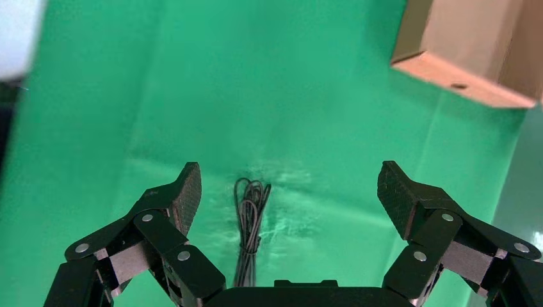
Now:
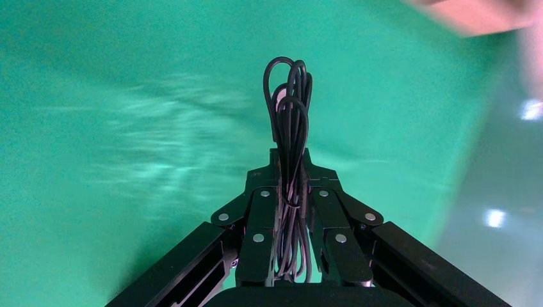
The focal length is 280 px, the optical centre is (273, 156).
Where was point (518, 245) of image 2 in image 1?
out of view
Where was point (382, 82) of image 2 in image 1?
[422, 154]
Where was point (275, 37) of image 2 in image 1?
[334, 131]
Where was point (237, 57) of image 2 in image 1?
[306, 150]
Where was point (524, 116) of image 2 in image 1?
out of view
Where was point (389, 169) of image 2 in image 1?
hidden
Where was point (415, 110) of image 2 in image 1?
[454, 173]
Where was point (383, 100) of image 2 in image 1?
[424, 169]
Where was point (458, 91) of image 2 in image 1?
[490, 152]
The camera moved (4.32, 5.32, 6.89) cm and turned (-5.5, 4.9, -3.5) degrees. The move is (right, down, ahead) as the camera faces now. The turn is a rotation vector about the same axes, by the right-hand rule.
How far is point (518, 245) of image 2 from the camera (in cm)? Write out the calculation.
In image 1: out of view, so can't triangulate
Depth: about 43.5 cm
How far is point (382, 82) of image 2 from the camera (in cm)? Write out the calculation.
In image 1: (422, 154)
Lens distortion: small
Without the rotation = (422, 154) rotated by (5.5, -4.9, 3.5) degrees = (394, 136)
Shift in y = 136 - 82 = 54 px
Pixels from centre = 136 - 156 = -20 px
Depth = (focal length * move down - pixels from centre * move ahead) / shift = (280 * 5.32 - (-20) * 6.89) / 54 = (1489.6 - (-137.8)) / 54 = 1627.4 / 54 = 30.1 cm
